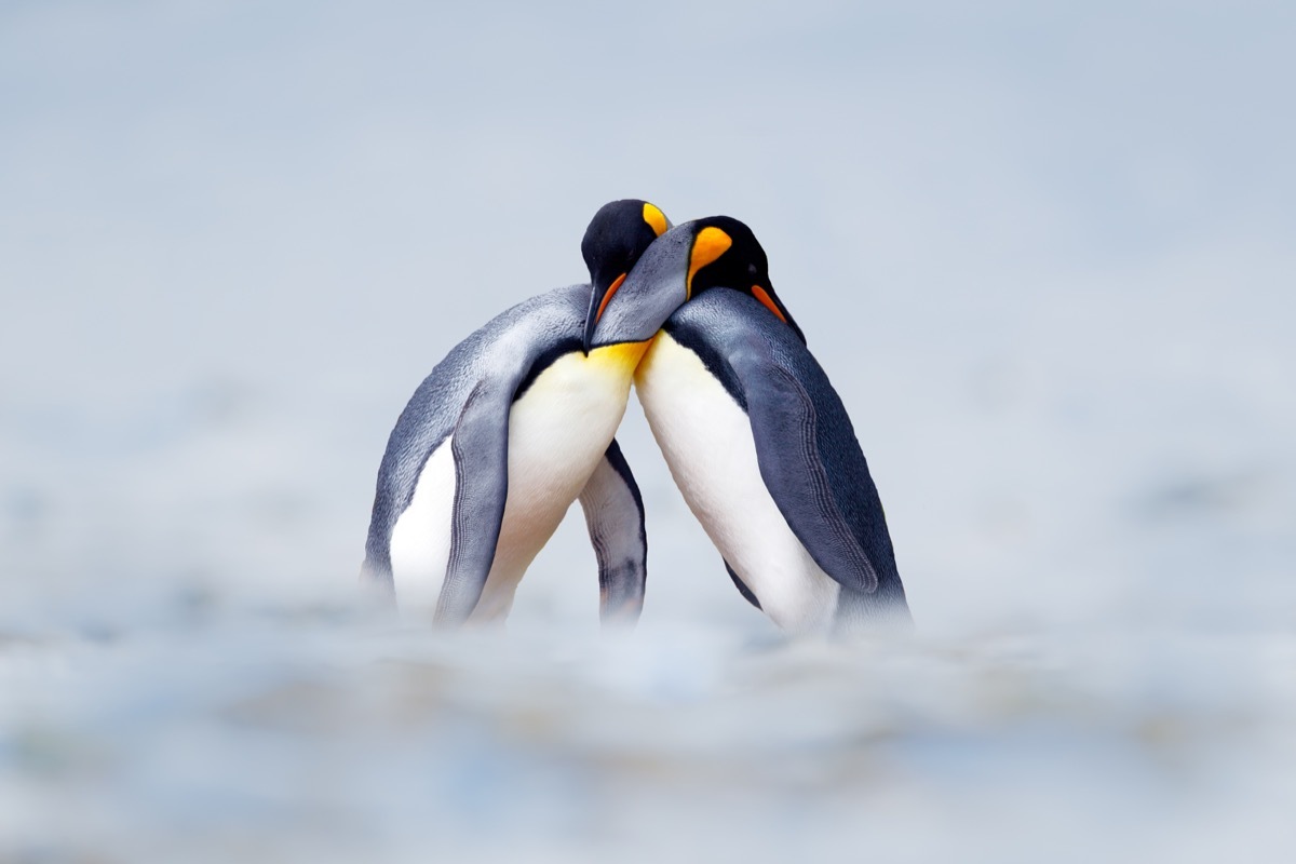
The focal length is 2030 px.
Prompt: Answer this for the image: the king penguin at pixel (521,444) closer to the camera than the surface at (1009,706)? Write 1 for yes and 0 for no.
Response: 0

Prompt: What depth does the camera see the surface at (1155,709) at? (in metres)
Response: 1.97 metres

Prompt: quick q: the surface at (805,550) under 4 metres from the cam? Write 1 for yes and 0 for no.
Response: 1

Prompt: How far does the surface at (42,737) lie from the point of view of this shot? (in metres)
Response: 1.90 metres

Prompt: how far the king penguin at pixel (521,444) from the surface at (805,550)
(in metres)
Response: 0.43 metres

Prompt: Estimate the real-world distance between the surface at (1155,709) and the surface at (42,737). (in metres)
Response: 1.06 metres

